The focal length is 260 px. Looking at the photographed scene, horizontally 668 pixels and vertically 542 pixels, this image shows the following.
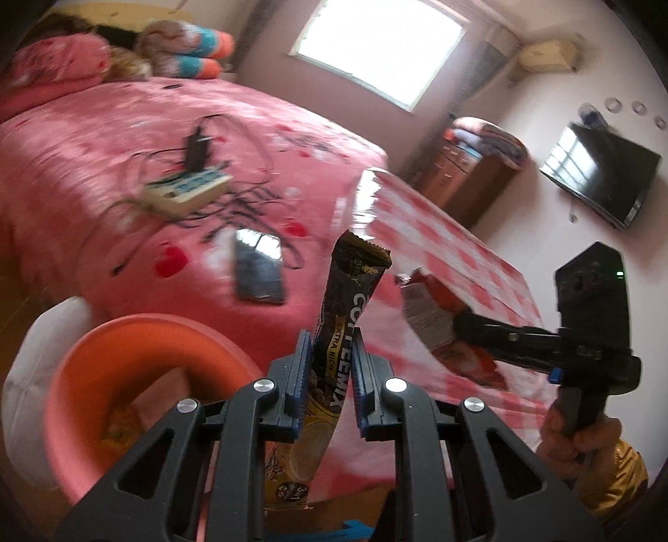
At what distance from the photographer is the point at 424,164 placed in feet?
7.732

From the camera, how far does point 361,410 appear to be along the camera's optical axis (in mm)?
73

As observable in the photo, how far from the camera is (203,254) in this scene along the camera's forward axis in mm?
301

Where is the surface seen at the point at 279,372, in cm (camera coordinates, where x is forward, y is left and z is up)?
(9.2, 1.9, -3.8)

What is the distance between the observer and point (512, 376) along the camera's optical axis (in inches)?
11.08

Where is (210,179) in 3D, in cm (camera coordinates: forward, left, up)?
(39.9, 21.2, 16.5)

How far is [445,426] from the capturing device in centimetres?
6.4

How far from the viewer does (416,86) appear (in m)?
2.048

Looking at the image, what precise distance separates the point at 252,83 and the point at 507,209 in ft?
8.977

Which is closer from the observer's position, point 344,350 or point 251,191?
point 344,350

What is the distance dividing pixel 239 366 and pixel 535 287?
129.4 cm

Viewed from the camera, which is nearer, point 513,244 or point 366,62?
point 513,244

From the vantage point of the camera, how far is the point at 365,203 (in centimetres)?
41.1

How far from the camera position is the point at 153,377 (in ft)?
0.749

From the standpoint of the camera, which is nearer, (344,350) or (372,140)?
(344,350)

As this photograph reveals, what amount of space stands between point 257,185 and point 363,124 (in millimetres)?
2362

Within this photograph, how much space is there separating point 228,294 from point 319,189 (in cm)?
41.1

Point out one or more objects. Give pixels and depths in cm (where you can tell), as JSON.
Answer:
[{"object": "red-and-white checked cloth", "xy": [450, 241], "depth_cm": 49.6}, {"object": "black-and-yellow coffee sachet", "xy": [346, 300], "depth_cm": 11.4}, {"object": "bed", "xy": [104, 166]}]
